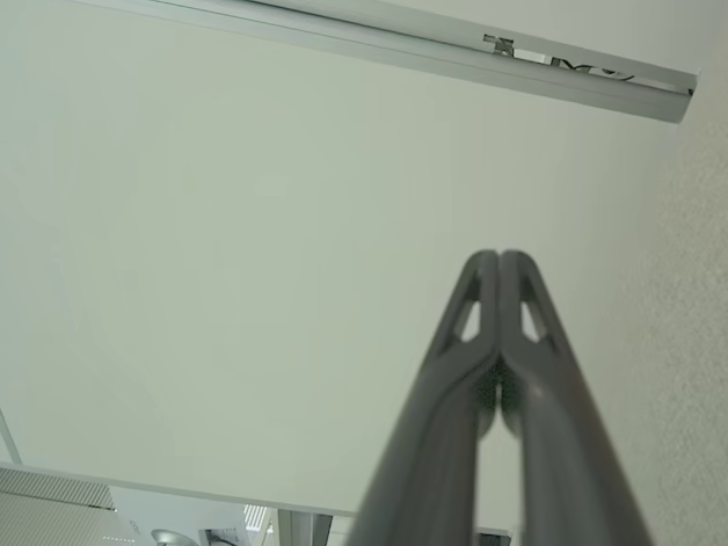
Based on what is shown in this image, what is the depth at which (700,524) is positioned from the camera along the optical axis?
0.243 meters

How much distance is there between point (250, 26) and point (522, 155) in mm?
351

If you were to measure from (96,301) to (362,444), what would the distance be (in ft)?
1.684

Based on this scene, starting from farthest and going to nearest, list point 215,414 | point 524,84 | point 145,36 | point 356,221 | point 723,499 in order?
point 215,414 > point 356,221 > point 145,36 > point 524,84 > point 723,499

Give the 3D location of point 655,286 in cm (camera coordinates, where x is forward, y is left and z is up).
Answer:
(33.6, -18.5, -1.0)

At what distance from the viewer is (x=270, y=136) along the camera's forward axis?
0.764 meters

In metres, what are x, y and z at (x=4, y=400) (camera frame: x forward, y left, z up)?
(1.243, 0.651, -0.233)

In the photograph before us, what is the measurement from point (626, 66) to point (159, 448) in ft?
3.643

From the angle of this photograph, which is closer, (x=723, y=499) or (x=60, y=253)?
(x=723, y=499)

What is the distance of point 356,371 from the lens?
3.332 feet

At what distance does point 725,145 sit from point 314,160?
56.4cm

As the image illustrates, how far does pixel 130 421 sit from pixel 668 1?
1.155 meters

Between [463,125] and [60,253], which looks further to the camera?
[60,253]

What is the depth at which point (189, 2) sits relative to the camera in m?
0.681

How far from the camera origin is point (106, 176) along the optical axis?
0.862m

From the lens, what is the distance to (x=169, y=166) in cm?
82.8

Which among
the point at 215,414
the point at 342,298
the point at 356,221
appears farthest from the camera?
the point at 215,414

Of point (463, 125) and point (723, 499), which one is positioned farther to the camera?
point (463, 125)

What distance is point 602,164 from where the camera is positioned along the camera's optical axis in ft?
2.236

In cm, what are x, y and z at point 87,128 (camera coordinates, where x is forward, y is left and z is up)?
(82.0, 34.6, 18.9)

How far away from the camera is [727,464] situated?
0.227 m

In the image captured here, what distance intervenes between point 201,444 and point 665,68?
1069mm

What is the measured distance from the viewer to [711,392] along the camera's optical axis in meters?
0.248
